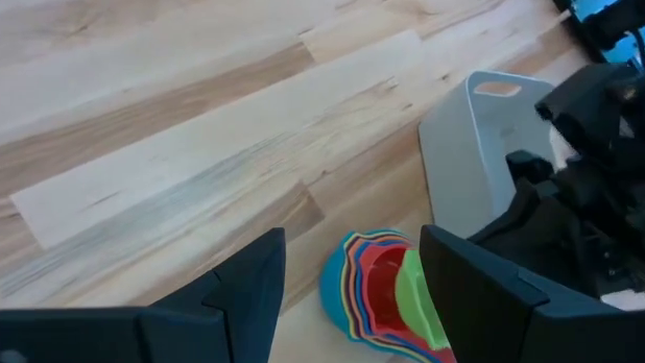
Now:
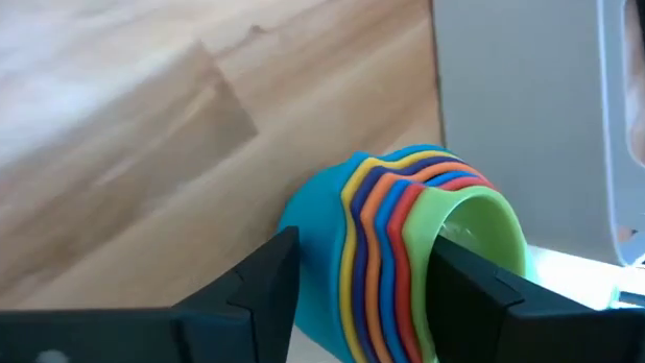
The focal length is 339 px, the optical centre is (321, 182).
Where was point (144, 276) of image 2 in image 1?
hidden
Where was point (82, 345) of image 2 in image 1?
on the gripper
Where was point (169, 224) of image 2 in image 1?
hidden
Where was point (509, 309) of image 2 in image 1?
on the gripper
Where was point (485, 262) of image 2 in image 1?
on the gripper
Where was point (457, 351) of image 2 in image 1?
on the gripper
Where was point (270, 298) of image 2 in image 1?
on the gripper
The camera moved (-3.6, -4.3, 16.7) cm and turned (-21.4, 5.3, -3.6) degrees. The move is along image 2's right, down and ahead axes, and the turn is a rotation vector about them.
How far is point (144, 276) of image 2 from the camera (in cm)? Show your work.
Same point in image 1: hidden, so can't triangulate
Estimated depth ≈ 9.8 cm
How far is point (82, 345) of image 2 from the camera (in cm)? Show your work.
Same point in image 1: it moves with the camera, so can't triangulate
Estimated depth ≈ 3.6 cm
